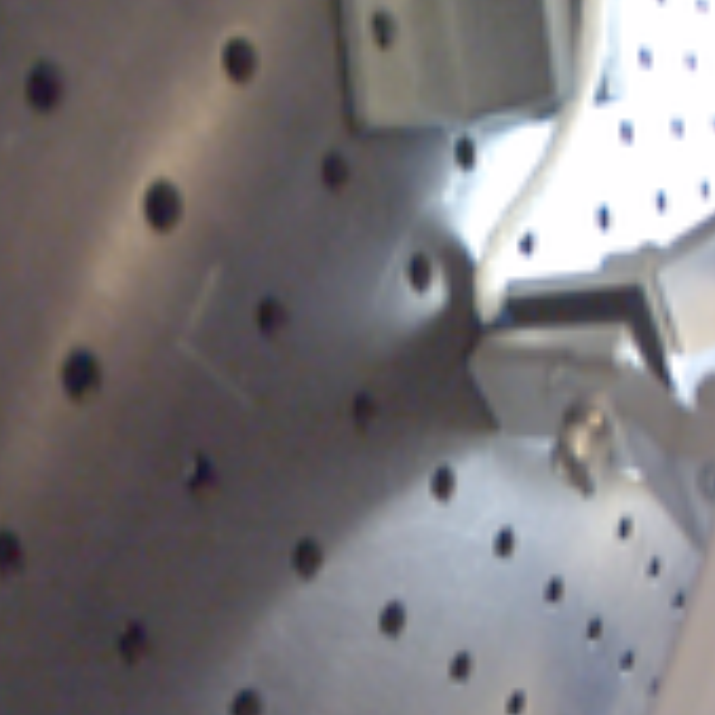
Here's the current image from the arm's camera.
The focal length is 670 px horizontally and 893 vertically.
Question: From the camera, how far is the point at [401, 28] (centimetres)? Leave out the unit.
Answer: 12.6

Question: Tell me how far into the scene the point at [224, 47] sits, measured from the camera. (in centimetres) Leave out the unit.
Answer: 11.2

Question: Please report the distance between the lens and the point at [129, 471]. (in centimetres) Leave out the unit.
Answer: 10.2

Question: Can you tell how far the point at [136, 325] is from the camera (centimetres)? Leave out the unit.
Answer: 10.1

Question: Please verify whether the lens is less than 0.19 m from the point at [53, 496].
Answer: yes

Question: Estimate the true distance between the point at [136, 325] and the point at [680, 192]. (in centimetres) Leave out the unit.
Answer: 17.6

